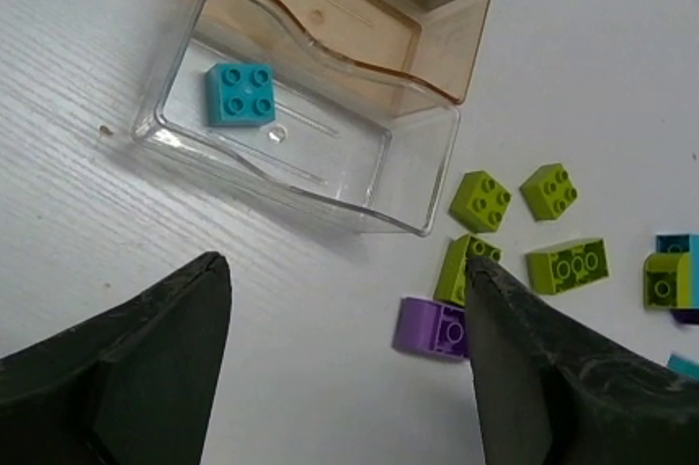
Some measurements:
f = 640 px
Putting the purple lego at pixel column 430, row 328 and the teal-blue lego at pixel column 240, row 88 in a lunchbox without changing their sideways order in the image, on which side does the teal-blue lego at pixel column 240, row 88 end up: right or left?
left

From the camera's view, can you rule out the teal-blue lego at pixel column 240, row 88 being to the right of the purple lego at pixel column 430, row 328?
yes

